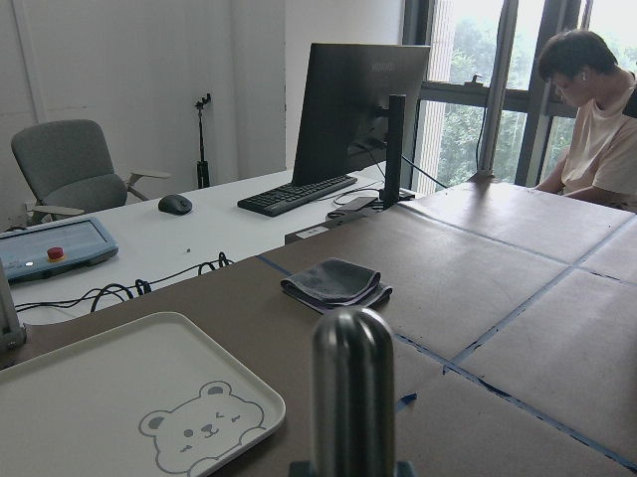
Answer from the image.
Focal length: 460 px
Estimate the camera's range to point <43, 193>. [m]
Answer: 1.733
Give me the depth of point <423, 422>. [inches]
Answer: 18.8
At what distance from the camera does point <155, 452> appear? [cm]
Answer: 43.4
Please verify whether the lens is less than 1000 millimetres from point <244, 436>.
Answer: Yes.
